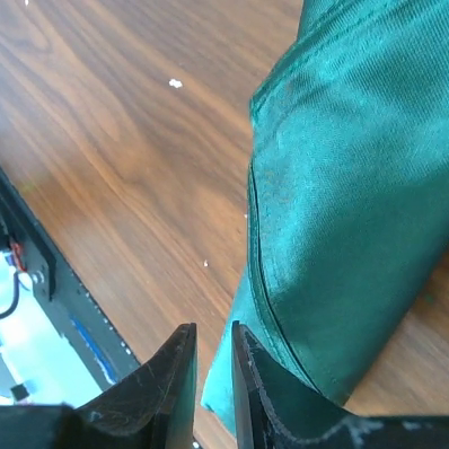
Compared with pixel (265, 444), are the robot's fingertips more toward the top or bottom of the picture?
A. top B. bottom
A.
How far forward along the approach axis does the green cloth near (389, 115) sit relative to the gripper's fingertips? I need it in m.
0.013 meters
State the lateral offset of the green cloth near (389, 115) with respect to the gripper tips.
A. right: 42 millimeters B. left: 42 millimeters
A.
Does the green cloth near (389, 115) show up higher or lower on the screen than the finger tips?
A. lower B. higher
B.
